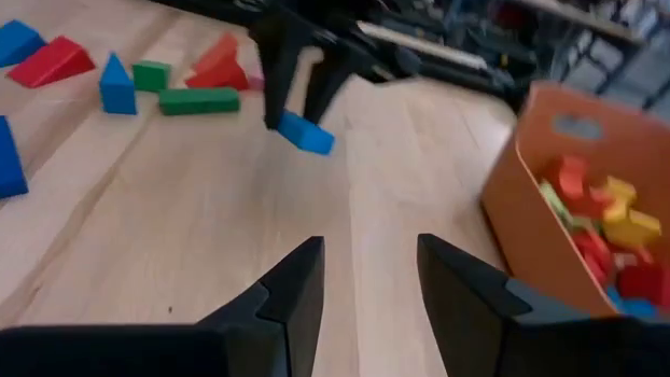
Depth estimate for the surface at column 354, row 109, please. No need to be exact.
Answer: It's roughly 439 millimeters from the lens.
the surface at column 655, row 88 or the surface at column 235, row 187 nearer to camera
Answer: It's the surface at column 235, row 187.
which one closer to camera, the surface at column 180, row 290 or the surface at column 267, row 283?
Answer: Should be the surface at column 267, row 283.
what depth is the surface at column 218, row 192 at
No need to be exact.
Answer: 280 millimeters.
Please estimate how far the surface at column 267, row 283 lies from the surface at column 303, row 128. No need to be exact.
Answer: 164 millimeters or so.
